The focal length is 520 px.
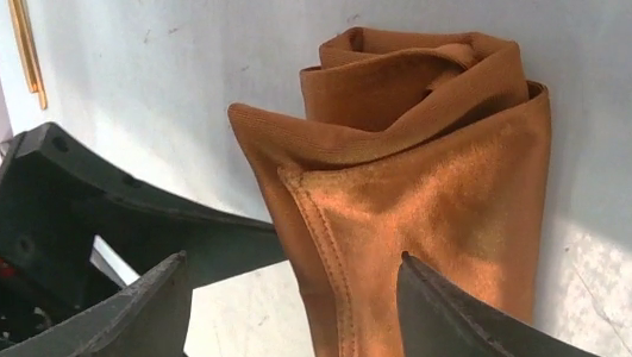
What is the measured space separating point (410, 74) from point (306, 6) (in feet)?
0.22

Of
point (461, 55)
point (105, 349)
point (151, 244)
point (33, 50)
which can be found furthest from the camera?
point (33, 50)

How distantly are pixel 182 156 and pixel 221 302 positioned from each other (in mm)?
98

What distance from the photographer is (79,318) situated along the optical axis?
9.4 cm

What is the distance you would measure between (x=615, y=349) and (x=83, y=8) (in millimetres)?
350

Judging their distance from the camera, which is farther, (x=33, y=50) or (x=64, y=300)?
(x=33, y=50)

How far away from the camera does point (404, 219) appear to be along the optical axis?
15.6 cm

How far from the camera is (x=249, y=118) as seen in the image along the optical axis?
14.9cm

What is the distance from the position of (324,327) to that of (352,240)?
0.151 feet

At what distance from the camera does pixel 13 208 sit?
182 mm

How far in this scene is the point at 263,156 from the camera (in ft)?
0.51

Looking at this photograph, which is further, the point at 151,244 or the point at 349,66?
the point at 151,244

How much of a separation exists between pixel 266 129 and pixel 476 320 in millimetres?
80

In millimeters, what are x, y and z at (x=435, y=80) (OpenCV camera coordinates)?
(33, -27, 145)

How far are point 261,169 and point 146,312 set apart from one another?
0.216 ft

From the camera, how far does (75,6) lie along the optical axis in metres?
0.35

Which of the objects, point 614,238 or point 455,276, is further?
point 455,276

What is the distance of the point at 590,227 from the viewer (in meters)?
0.14

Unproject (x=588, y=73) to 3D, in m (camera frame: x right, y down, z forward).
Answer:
(0.068, -0.026, 0.132)

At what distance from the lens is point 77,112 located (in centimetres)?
41.2

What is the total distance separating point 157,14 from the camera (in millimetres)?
274

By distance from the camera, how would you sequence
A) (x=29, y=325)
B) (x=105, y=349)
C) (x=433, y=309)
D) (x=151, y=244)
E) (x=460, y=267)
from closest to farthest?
1. (x=105, y=349)
2. (x=433, y=309)
3. (x=460, y=267)
4. (x=29, y=325)
5. (x=151, y=244)

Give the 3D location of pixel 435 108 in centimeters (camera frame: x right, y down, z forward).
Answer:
(3.1, -1.8, 13.5)
